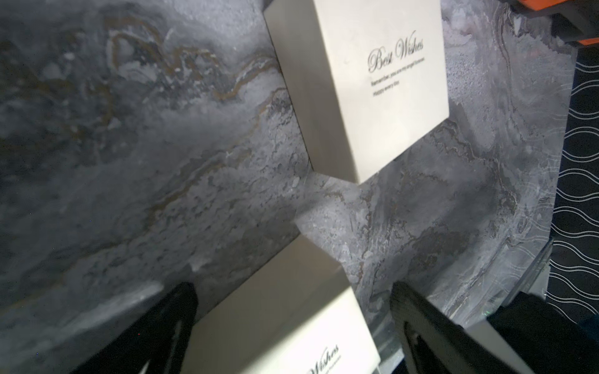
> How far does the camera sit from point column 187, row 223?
94 mm
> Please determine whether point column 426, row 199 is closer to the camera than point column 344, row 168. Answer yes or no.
No
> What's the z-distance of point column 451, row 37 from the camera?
175 mm
